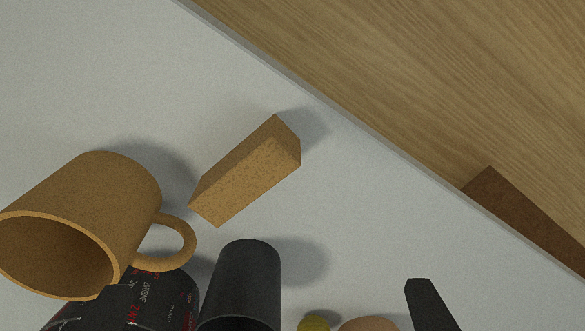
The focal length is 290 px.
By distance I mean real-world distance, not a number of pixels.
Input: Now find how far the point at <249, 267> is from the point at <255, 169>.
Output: 10.3 cm
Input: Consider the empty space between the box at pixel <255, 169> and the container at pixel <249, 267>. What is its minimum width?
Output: 5.0 cm
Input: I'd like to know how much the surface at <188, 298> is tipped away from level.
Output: 78°
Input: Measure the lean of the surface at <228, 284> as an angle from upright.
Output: 2°
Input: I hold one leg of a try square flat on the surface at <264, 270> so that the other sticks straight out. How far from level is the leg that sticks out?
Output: 2°
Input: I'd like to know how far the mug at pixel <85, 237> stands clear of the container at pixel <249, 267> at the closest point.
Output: 3.5 cm
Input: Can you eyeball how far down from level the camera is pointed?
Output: 59°
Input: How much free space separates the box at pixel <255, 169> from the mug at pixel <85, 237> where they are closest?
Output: 2.6 cm
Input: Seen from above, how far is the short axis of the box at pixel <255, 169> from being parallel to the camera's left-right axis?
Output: 49°
